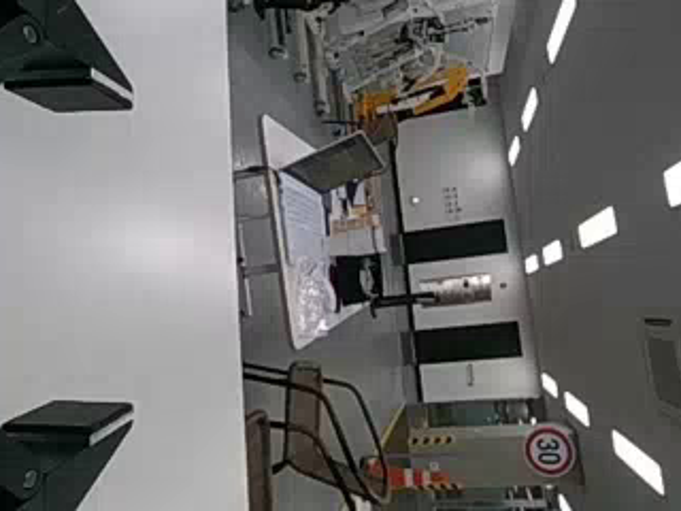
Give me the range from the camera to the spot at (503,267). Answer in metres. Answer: 8.905 metres
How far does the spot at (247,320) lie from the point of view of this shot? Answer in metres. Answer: 2.576 metres
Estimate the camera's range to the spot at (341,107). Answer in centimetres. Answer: 544.5 centimetres
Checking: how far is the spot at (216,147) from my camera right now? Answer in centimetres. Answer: 63.2 centimetres
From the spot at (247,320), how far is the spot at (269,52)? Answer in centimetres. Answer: 200.6 centimetres
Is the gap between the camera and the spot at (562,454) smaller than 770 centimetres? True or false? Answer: true
